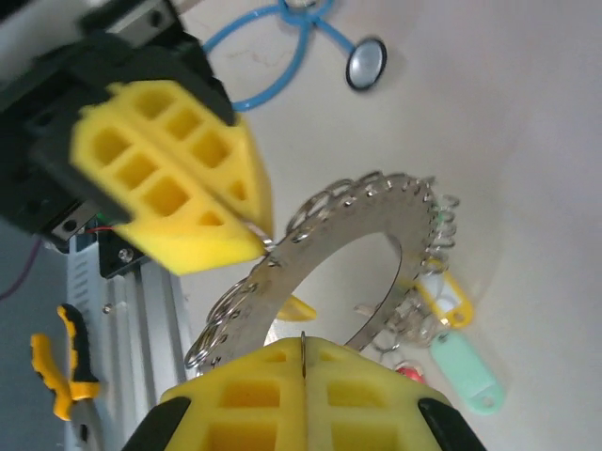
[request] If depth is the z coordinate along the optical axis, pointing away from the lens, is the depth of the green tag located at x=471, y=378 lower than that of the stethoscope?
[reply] Yes
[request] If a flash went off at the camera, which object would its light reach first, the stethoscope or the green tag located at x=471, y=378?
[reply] The green tag
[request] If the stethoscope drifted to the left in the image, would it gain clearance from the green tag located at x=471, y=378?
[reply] Yes
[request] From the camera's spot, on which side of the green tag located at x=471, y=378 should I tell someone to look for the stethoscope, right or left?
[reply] Left
